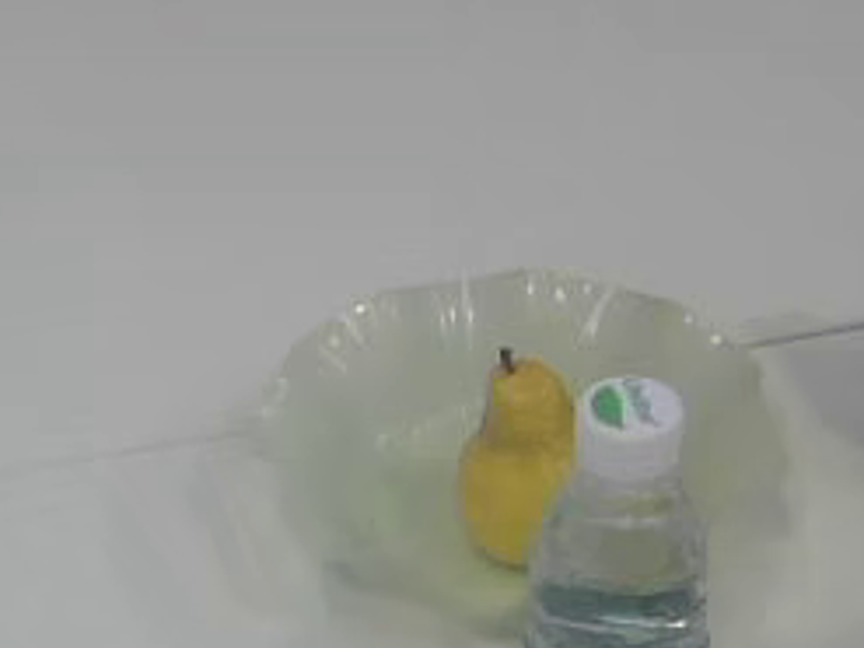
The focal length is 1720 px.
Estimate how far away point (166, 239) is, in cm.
94.6
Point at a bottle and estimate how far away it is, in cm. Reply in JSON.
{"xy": [613, 628], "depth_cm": 54.8}
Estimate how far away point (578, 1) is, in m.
1.094
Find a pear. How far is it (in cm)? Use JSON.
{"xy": [522, 453], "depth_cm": 68.4}
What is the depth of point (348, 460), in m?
0.763
